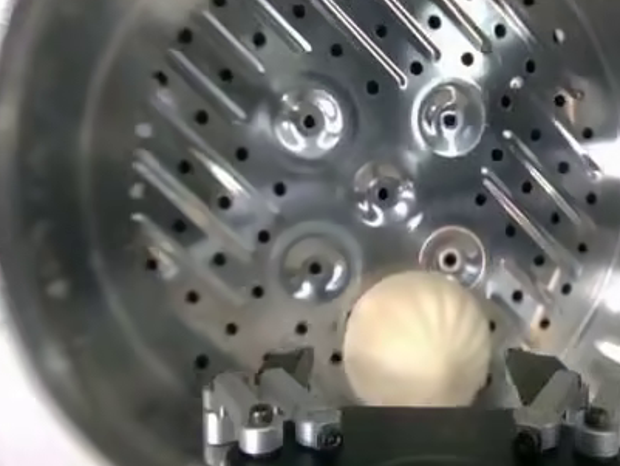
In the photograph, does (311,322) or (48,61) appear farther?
(311,322)

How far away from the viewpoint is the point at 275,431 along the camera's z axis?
0.469ft

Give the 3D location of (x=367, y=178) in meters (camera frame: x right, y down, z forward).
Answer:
(0.030, -0.028, 0.261)

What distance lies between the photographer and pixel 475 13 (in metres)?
0.251

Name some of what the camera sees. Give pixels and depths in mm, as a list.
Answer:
- baozi (419, 332): 232 mm

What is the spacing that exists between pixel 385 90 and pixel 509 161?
76 mm

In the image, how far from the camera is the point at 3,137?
7.51 inches

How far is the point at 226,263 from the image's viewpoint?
265 mm

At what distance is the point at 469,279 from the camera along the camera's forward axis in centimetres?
26.9

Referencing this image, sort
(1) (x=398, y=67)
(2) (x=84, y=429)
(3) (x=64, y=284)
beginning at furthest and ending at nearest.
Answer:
(1) (x=398, y=67) > (3) (x=64, y=284) > (2) (x=84, y=429)

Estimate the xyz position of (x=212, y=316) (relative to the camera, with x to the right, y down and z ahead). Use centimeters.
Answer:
(-4.8, 4.2, 26.7)

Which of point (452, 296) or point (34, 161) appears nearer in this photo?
point (34, 161)

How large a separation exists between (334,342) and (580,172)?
6.38 inches

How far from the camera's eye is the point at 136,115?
250mm

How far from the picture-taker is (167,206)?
0.849 ft

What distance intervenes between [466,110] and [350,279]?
0.106 metres

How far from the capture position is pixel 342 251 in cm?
26.6

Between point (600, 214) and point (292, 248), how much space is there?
0.169m
